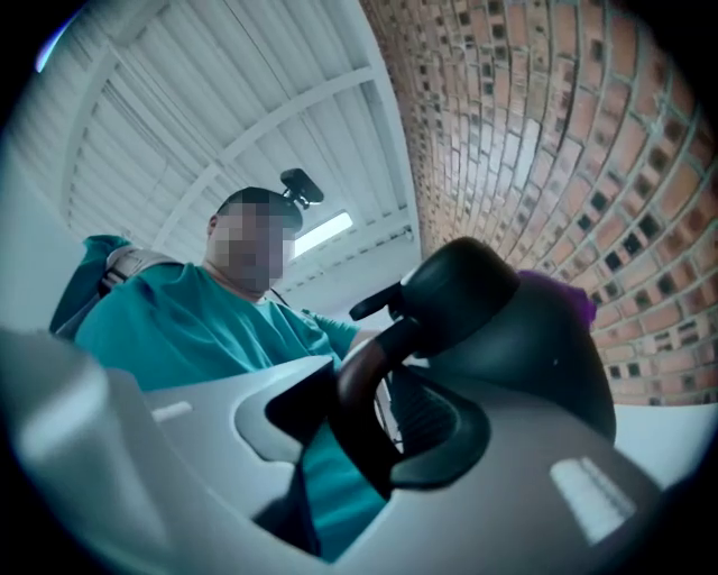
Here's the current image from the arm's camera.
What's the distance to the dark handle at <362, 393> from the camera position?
0.080m

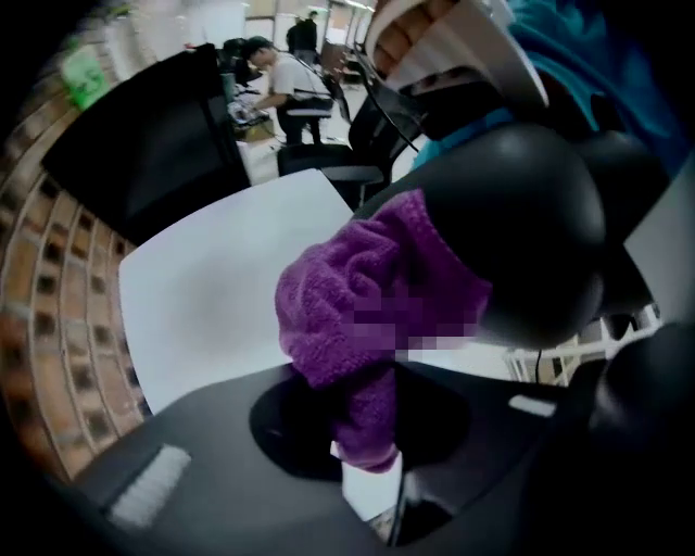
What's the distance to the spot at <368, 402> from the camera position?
0.078m

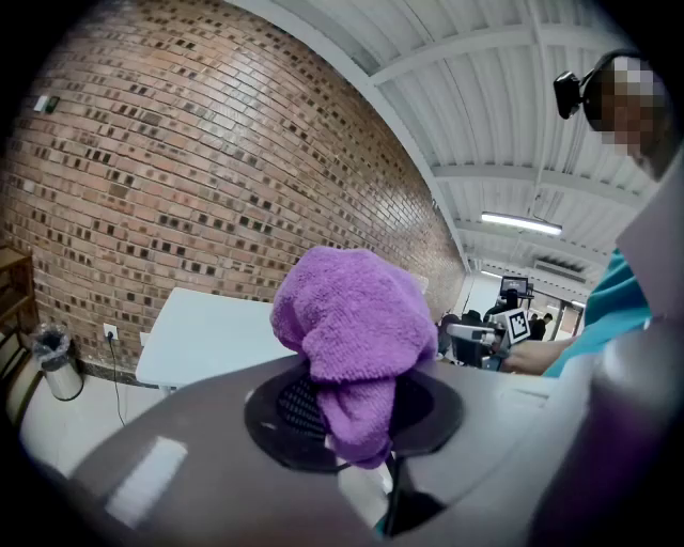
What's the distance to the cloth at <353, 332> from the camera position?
0.081m

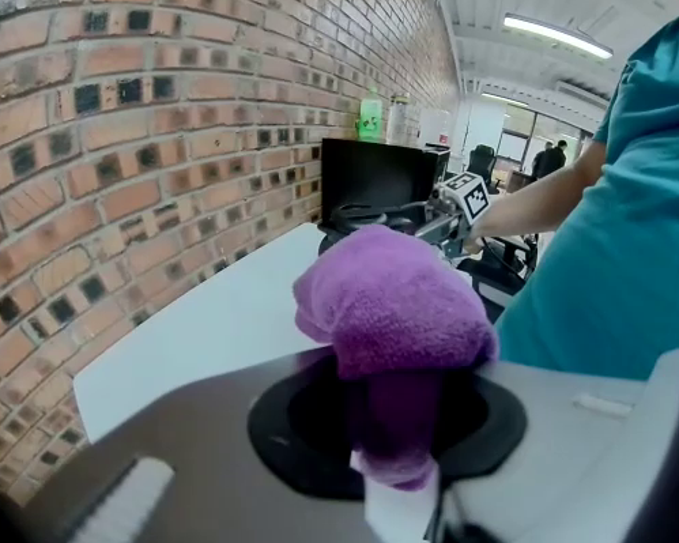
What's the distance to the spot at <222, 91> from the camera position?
0.314m

